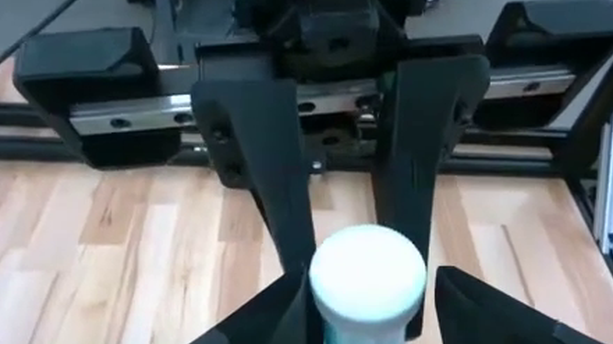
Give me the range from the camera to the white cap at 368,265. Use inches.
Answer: It's about 4.0 inches away.
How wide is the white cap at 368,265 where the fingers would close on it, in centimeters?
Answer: 2.6 centimeters, roughly.
